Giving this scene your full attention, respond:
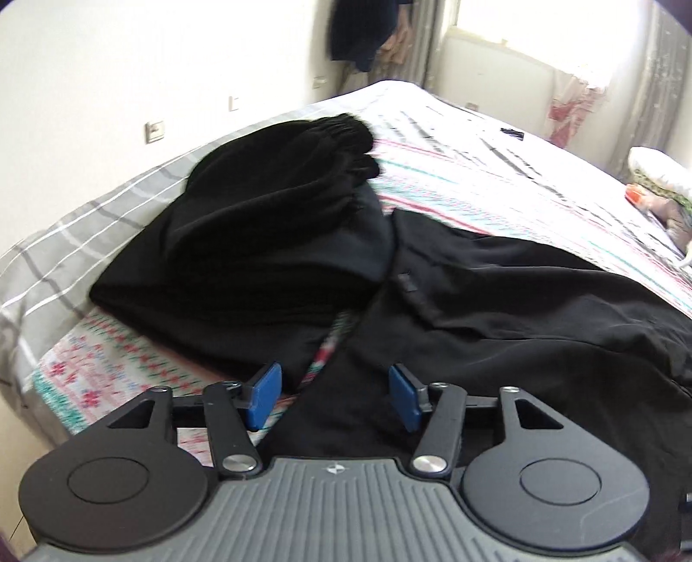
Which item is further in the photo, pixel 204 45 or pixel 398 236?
pixel 204 45

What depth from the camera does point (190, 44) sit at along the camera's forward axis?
95.5 cm

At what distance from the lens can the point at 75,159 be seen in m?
0.76

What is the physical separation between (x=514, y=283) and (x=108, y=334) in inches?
14.99

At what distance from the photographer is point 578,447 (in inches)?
2.07

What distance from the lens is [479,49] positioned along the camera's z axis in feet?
5.70

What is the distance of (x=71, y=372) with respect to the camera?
20.2 cm

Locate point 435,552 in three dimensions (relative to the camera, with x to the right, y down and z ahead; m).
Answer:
(0.015, 0.039, 0.037)

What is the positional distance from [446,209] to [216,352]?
38.6 centimetres

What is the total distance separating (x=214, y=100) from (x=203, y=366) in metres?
1.49

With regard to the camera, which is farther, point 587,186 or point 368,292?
point 587,186

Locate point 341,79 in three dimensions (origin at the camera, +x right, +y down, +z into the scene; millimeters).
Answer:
(47, -1702, 2160)

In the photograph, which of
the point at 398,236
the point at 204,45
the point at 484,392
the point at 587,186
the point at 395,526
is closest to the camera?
the point at 395,526

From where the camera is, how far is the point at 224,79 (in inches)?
48.84

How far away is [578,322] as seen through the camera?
24.8 centimetres

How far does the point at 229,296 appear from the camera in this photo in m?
0.24

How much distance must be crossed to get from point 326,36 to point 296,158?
2.26 meters

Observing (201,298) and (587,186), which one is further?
(587,186)

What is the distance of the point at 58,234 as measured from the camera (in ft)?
1.02

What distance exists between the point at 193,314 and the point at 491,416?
22.4cm

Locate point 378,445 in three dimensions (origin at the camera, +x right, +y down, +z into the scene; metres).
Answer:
(0.026, 0.090, 0.181)

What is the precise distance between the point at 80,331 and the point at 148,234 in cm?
12.1

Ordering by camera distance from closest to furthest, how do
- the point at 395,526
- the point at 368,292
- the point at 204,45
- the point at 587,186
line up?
1. the point at 395,526
2. the point at 368,292
3. the point at 587,186
4. the point at 204,45
